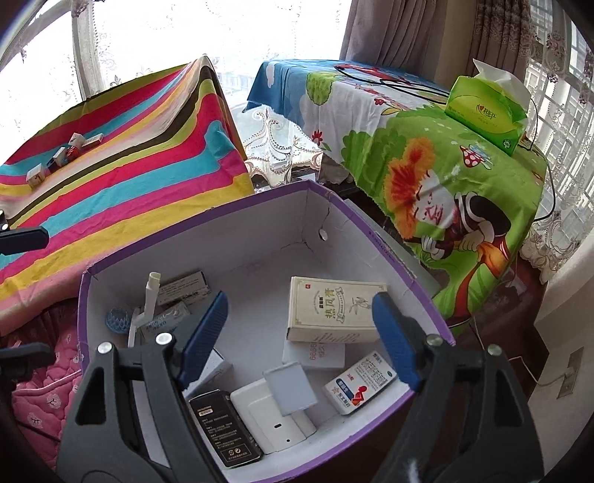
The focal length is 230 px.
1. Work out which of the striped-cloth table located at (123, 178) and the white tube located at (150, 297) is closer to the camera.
The white tube is in front.
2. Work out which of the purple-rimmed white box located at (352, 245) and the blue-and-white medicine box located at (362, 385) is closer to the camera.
The blue-and-white medicine box is in front.
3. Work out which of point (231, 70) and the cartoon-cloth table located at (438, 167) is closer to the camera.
The cartoon-cloth table located at (438, 167) is in front.
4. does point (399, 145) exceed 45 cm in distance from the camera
No
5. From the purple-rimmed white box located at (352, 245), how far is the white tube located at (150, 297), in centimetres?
Roughly 22.1 cm.
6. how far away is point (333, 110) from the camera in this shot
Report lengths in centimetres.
I'd estimate 33.2 cm.
